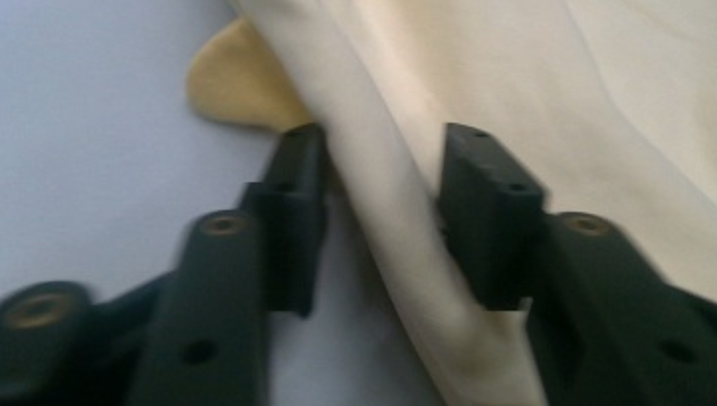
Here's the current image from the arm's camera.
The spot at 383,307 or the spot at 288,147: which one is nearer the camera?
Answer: The closer one is the spot at 288,147.
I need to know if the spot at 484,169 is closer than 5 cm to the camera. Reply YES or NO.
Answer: NO
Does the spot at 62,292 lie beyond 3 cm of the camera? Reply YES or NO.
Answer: YES
